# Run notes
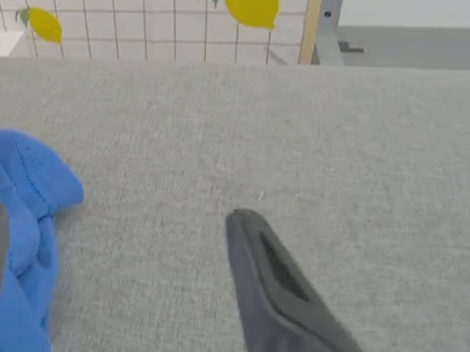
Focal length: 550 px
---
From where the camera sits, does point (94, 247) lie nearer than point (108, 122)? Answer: Yes.
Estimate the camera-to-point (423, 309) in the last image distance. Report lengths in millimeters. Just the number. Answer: 229
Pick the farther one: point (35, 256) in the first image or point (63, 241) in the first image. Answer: point (63, 241) in the first image
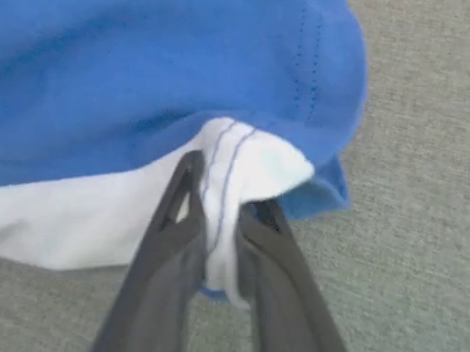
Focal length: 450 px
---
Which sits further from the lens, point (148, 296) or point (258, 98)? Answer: point (258, 98)
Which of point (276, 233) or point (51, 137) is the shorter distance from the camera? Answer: point (276, 233)
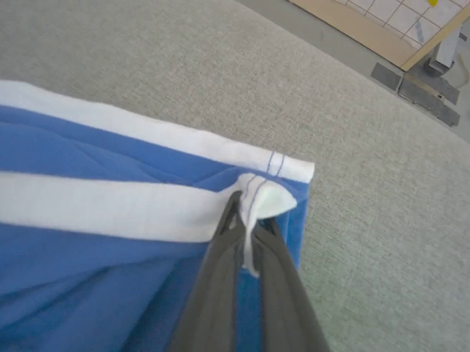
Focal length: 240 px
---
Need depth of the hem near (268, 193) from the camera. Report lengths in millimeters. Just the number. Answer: 93
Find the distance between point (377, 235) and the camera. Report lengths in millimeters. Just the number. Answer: 120
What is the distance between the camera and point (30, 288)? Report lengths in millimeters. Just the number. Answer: 84
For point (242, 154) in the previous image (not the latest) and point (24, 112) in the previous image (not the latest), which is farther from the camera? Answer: point (24, 112) in the previous image (not the latest)
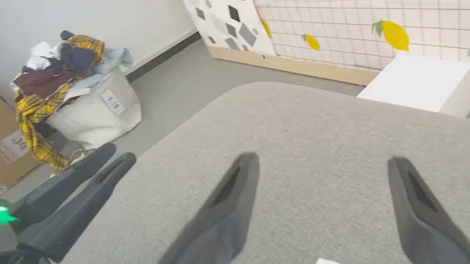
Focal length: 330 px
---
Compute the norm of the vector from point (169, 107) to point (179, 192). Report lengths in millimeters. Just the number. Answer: 1198
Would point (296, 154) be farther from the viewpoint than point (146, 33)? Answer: No.
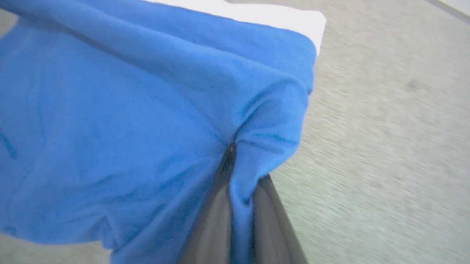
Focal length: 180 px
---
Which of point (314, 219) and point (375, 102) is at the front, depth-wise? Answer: point (314, 219)
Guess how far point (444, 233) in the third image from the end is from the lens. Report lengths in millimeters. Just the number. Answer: 125
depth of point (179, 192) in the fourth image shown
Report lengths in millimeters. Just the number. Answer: 466
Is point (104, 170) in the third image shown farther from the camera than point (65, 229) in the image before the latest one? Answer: No.
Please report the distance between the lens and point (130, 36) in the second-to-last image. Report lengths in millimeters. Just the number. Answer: 1973
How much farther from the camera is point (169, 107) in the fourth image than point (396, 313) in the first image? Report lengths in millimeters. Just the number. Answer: 1401
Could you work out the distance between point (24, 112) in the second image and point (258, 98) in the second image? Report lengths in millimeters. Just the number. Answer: 64
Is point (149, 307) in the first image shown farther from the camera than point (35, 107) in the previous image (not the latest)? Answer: No.
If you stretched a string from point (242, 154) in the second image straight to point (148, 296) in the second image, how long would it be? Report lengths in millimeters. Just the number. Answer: 37
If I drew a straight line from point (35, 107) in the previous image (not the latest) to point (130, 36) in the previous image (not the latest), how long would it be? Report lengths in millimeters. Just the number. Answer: 750
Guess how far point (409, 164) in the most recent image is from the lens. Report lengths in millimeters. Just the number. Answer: 124
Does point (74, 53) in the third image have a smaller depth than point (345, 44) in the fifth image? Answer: Yes.
